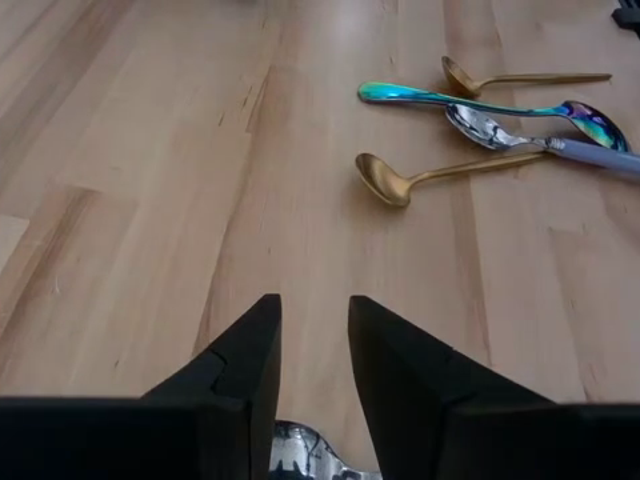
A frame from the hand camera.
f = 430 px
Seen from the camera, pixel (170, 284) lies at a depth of 195 mm.
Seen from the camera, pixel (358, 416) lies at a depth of 183 mm.
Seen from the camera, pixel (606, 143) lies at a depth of 314 mm.
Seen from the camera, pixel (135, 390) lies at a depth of 166 mm.
